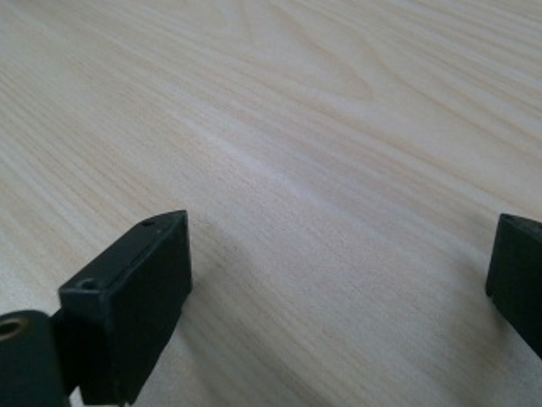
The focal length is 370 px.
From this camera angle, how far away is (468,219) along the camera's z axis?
4.26 inches

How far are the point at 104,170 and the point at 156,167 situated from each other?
0.017m

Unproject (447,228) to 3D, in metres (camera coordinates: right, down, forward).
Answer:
(0.054, 0.007, 0.107)

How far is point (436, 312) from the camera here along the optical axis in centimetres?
9.6

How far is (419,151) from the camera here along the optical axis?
121 millimetres

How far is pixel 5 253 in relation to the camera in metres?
0.115

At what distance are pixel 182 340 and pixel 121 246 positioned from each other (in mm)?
39

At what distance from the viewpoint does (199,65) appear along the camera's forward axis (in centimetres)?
14.8

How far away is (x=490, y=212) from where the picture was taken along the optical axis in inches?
4.27

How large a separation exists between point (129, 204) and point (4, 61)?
0.092m

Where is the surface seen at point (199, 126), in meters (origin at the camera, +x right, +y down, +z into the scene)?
(-0.025, -0.027, 0.133)

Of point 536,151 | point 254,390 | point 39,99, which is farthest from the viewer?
point 39,99

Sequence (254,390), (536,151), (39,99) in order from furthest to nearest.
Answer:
(39,99) → (536,151) → (254,390)

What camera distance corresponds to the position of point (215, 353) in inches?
3.81

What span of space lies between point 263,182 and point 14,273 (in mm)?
77

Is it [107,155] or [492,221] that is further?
[107,155]

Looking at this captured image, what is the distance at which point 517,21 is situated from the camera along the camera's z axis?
14.9 centimetres

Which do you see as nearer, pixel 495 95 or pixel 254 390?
pixel 254 390

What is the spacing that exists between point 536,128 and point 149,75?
14.5cm

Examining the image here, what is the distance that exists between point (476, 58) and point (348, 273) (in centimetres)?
10.5

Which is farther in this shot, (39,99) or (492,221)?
(39,99)

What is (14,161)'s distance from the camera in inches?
5.18

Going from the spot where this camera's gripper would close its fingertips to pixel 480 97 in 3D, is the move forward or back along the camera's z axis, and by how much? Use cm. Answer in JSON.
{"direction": "forward", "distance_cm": 2.0}

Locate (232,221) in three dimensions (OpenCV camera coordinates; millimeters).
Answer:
(-11, 5, 115)

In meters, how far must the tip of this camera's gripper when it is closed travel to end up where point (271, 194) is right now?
0.022

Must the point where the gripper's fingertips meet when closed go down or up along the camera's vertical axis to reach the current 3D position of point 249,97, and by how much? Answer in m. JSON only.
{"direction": "up", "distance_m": 0.046}

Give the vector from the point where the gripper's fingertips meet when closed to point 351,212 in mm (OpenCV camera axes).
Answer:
(6, -4, 1)
